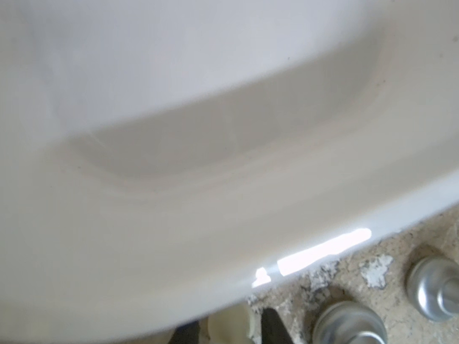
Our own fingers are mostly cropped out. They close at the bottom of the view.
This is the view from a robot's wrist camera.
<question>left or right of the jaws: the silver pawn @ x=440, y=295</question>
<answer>Right</answer>
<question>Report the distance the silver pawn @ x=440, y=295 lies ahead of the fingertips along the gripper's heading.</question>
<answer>0.018 m</answer>
